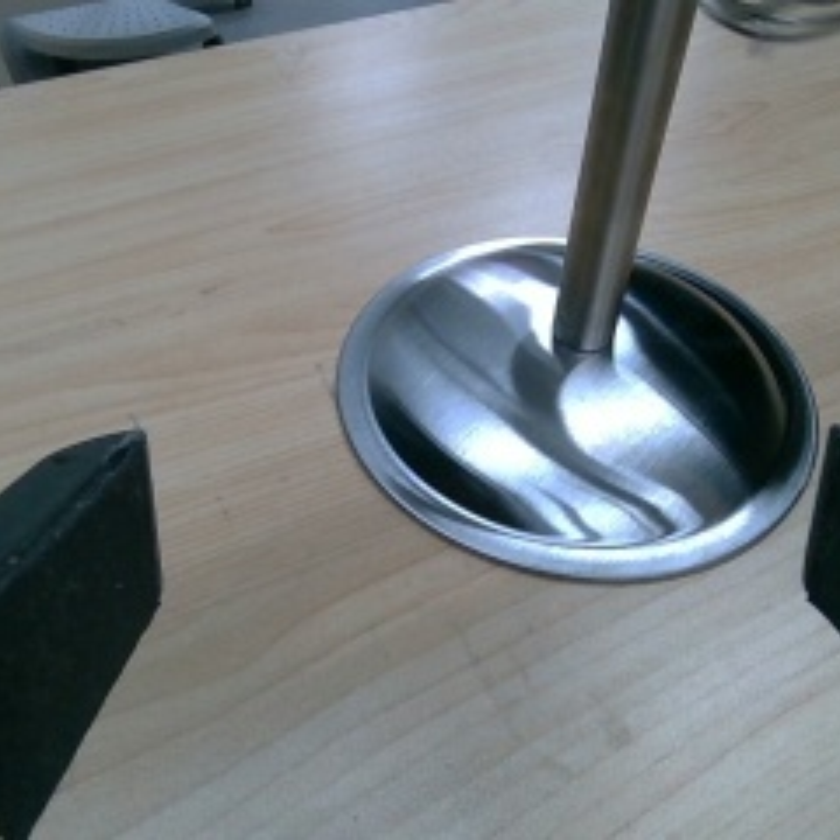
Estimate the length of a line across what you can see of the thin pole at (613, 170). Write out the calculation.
True size ≈ 1.8 cm
Edge pixels: (582, 164), (654, 180)
Size in the image = √((654 - 582)² + (180 - 164)²) = 74 px
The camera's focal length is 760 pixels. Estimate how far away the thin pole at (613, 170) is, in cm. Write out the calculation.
Depth = focal length · true size / size in the image = 760 · 1.8 / 74 = 18.5 cm
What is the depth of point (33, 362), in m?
0.25
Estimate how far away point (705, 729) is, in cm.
17.0
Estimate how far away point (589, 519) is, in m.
0.20
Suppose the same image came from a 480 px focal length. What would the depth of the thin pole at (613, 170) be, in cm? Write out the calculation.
Depth = focal length · true size / size in the image = 480 · 1.8 / 74 = 11.7 cm
